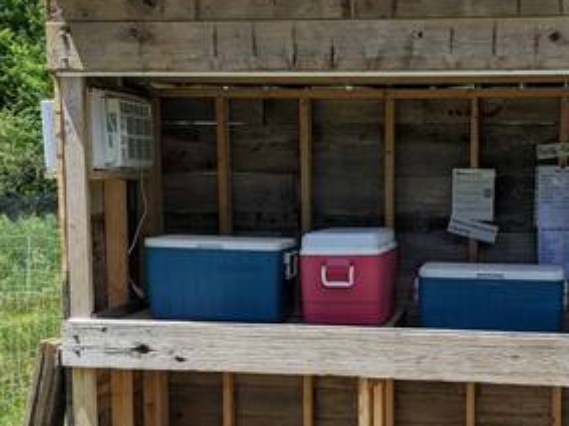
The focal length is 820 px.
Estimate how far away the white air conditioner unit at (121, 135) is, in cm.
359.5
